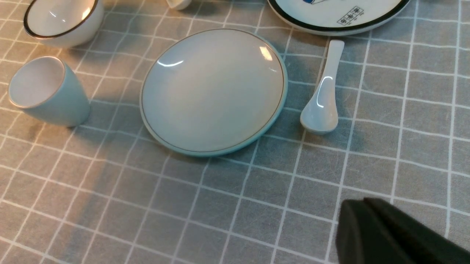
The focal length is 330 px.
Tell me if the plate is wider than 3.6 inches. Write 1 for yes and 0 for no.
1
From the camera, how far is the plate? (Unit: inches)
~16.4 inches.
